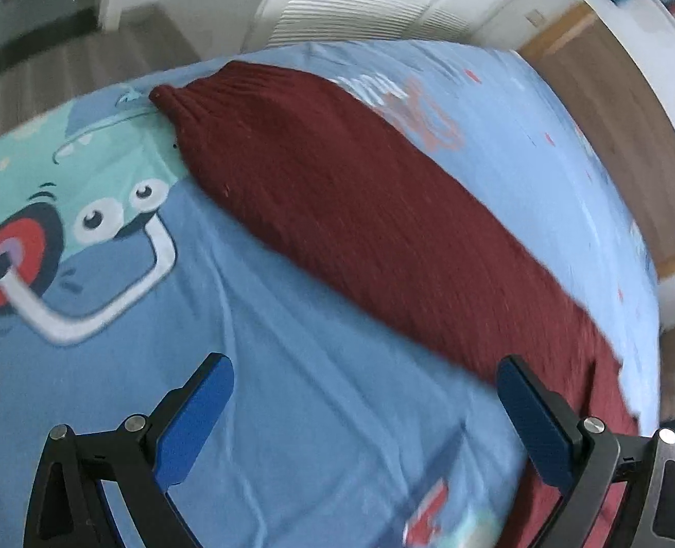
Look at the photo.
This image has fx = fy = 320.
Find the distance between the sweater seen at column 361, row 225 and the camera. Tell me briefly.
About 8 in.
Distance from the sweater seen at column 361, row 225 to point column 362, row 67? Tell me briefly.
Straight line: 9 in.
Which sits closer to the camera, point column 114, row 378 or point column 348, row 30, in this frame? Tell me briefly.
The nearer one is point column 114, row 378.
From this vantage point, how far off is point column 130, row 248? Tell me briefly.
About 6 in from the camera.
